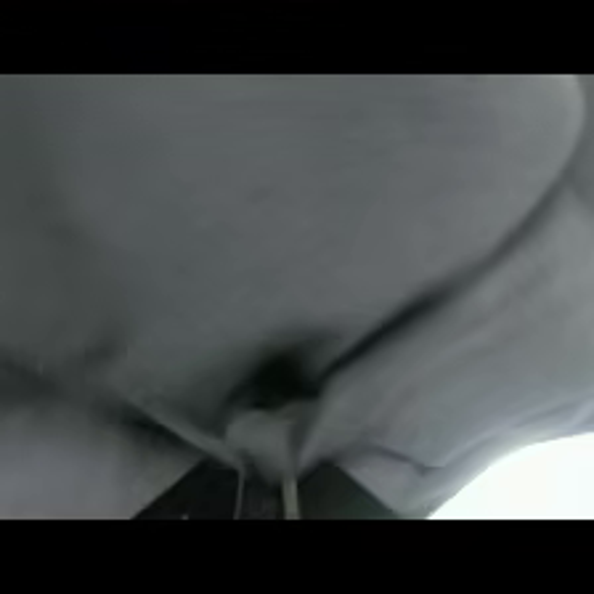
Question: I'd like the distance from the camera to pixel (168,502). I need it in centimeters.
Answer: Roughly 13.7 centimeters.

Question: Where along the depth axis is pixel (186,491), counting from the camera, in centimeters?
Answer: Its depth is about 14.3 centimeters.

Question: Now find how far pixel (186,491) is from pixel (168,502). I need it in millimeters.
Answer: 8 millimeters or so.

